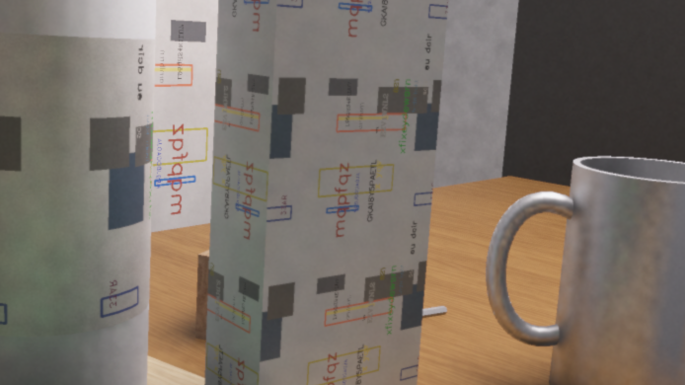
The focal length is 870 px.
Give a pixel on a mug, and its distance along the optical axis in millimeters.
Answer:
(627, 286), 384 millimeters

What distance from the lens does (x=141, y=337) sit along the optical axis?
0.374 metres

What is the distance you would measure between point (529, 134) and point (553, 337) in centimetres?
66.8

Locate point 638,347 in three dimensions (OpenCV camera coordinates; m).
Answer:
(0.130, 0.068, 0.386)

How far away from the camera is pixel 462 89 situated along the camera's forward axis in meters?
2.767

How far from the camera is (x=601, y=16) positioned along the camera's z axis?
98.6cm

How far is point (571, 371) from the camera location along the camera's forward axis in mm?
408

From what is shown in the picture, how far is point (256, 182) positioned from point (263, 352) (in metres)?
0.065

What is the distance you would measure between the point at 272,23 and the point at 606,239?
0.181 m

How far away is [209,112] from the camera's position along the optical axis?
88.4 centimetres

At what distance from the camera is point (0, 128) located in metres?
0.320

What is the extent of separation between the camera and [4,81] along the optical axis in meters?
0.317

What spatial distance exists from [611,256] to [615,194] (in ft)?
0.089

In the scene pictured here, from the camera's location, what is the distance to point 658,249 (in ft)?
1.237

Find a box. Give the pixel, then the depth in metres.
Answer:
(321, 185), 0.332 metres

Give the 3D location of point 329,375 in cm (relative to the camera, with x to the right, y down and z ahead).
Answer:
(-0.5, 7.4, 35.2)
